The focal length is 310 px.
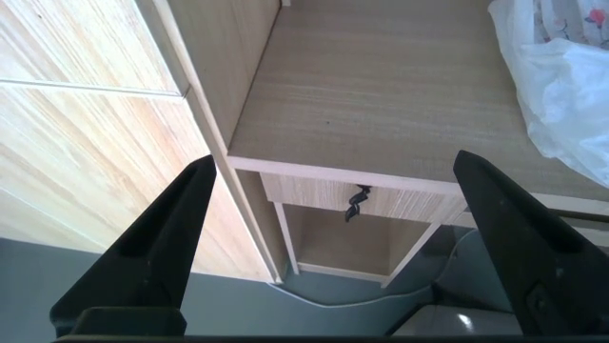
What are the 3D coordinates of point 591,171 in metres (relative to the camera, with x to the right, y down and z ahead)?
(0.319, -0.009, 0.344)

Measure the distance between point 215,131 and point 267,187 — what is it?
14.2 cm

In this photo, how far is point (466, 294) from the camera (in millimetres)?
940

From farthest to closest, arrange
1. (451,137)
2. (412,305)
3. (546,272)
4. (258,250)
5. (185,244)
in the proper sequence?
(412,305)
(258,250)
(451,137)
(185,244)
(546,272)

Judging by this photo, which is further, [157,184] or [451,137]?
[157,184]

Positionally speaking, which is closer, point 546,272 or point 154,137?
point 546,272

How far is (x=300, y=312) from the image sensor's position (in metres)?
0.933

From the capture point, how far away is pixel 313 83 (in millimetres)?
443

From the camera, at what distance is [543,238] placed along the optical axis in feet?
0.269

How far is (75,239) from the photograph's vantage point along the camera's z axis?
77.4cm

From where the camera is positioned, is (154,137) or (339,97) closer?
(154,137)

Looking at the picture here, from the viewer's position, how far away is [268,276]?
84.6cm

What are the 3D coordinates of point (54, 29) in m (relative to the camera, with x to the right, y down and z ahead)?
(-0.192, -0.116, 0.235)

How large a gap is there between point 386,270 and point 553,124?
61.9cm

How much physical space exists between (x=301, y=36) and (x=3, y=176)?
0.523 metres

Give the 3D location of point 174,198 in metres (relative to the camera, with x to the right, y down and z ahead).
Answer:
(-0.042, 0.006, 0.101)

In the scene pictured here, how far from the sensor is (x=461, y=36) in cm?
49.5

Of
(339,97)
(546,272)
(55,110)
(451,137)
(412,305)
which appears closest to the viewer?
(546,272)

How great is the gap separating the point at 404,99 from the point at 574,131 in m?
0.188

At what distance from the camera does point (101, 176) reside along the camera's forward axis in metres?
0.442

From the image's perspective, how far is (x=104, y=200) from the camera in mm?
518

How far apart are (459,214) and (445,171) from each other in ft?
0.396

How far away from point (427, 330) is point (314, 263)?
380 millimetres
